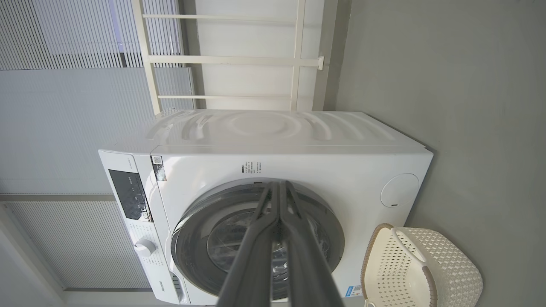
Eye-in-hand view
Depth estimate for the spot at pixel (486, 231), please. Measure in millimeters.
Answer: 375
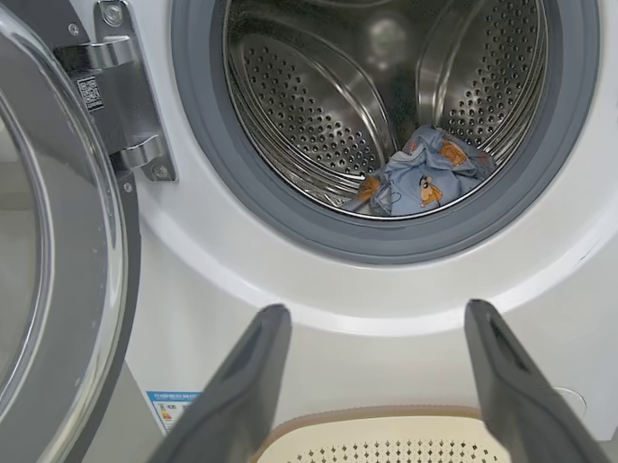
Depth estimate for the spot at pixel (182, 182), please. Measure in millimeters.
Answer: 400
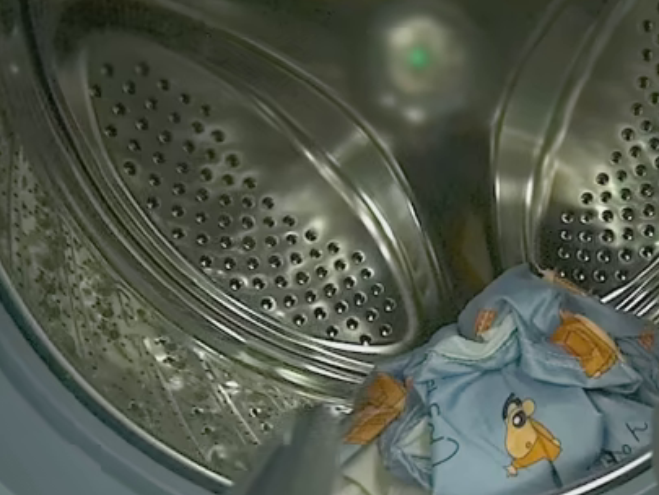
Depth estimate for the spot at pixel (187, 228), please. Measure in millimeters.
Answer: 564
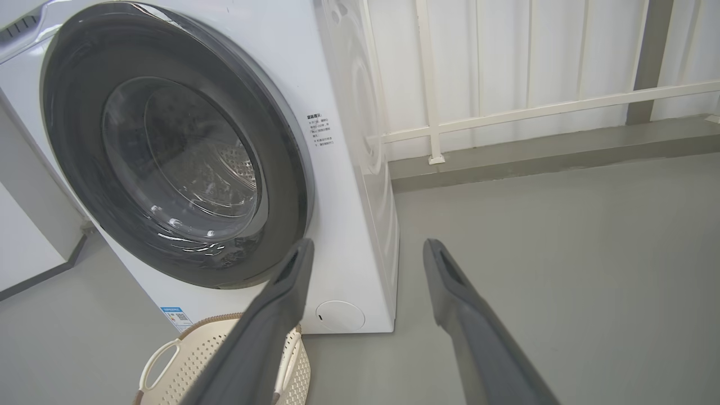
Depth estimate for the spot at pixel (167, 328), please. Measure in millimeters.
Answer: 783
